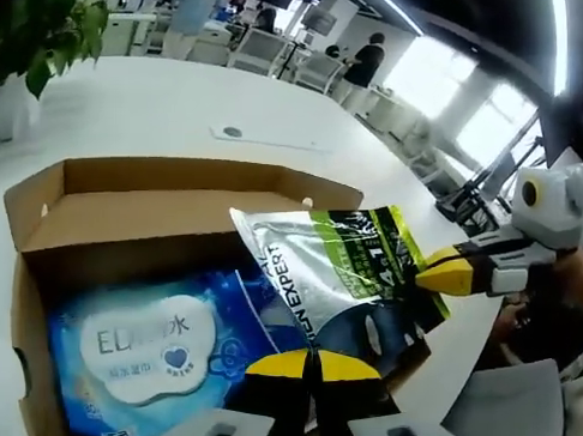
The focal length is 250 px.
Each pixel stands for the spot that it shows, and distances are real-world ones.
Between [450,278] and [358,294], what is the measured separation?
8.0cm

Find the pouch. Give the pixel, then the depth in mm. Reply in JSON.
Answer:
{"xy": [332, 276], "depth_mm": 159}

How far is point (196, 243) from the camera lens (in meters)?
0.172

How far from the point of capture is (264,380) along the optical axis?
0.072 m

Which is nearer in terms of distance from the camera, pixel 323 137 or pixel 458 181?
pixel 323 137

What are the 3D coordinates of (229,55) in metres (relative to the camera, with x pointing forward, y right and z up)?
(2.089, -0.644, 1.615)

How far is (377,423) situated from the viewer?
0.047 meters

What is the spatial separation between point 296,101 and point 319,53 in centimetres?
233.9

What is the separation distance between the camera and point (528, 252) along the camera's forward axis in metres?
0.143

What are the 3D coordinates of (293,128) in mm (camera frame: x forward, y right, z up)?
(630, 2, 232)

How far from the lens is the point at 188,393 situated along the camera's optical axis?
12.9 centimetres

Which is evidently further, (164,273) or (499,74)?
(499,74)

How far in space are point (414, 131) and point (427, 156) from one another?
2.370 metres

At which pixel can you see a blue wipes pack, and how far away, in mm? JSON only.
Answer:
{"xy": [152, 347], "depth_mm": 139}

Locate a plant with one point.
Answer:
[20,36]

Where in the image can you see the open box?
(38,282)

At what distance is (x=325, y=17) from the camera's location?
8.839ft

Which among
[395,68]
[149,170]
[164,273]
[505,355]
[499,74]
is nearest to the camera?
[164,273]

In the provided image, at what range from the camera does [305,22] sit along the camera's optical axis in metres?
2.650

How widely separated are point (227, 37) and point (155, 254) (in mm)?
2956

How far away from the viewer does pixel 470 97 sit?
3236 millimetres
